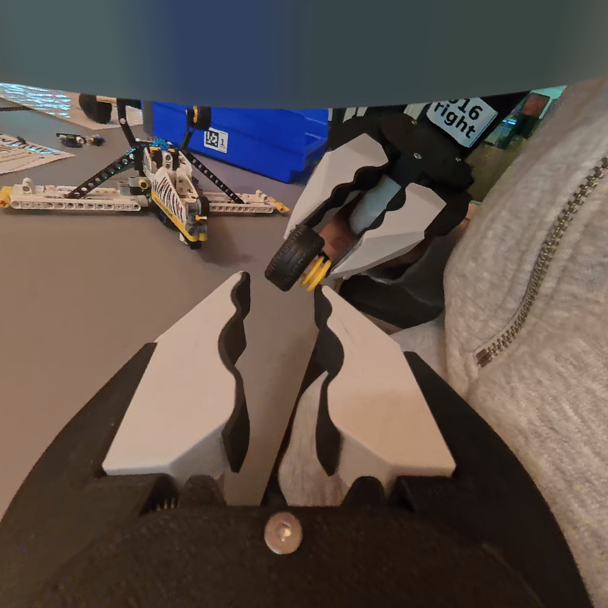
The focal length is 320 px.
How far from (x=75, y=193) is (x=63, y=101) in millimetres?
488

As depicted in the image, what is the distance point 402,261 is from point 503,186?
9.6 centimetres

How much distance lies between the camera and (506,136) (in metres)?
4.07

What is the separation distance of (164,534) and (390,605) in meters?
0.03

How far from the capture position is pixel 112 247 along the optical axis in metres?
0.27

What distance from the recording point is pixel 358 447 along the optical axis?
2.64 inches

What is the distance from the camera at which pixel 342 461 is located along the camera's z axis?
72 millimetres

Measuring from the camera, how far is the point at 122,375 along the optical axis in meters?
0.08

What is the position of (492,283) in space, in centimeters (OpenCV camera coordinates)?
(7.4, -0.8, 13.2)

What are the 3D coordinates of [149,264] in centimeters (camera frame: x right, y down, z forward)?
(-13.2, -3.2, 26.7)

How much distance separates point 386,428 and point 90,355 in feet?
0.59

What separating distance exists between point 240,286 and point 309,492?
3.91 inches

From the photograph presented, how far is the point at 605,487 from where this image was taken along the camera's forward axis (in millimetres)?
72

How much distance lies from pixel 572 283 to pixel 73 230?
34.2 cm

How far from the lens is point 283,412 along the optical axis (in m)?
0.18

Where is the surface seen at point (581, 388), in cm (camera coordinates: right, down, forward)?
(6.5, 2.0, 7.8)

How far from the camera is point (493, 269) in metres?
0.13

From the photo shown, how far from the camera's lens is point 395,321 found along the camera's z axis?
0.982ft
